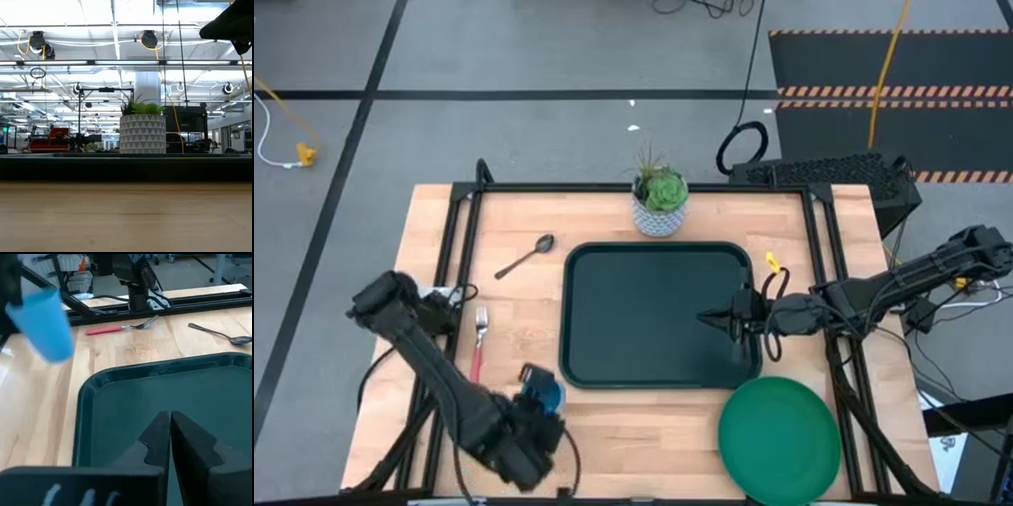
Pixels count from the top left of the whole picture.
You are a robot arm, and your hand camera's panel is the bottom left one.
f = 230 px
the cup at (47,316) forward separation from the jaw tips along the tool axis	24.2 centimetres.
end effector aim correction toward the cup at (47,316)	Left 15.5 centimetres, up 2.8 centimetres.
